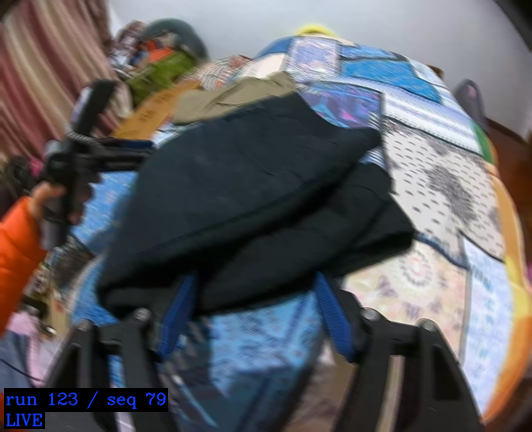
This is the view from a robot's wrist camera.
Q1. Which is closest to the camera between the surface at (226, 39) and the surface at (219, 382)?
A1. surface at (219, 382)

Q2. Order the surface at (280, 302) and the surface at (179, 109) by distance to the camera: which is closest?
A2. surface at (280, 302)

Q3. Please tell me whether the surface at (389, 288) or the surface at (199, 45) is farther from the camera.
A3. surface at (199, 45)

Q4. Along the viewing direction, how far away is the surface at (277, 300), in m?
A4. 0.118

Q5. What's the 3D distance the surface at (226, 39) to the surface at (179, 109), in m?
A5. 1.350

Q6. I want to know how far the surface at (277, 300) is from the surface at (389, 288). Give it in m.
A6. 0.072

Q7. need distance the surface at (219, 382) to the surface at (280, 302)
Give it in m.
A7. 0.059

